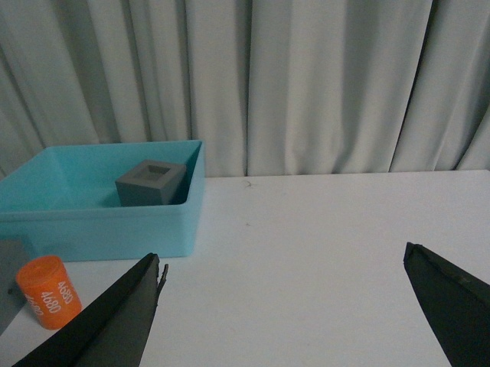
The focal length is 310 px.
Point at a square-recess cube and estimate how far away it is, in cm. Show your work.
Pixel: (155, 183)
Edges: (115, 184), (186, 180)
Span in the image = sqrt((186 - 115)^2 + (184 - 180)^2) = 71 px
Real span ≈ 11.8 cm
Distance from the camera = focal length * real span / span in the image = 310 * 11.8 / 71 = 51.5 cm
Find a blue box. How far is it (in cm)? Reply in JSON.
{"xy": [60, 204], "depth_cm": 60.8}
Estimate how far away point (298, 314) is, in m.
0.381
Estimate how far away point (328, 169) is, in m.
0.695
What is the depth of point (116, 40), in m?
0.525
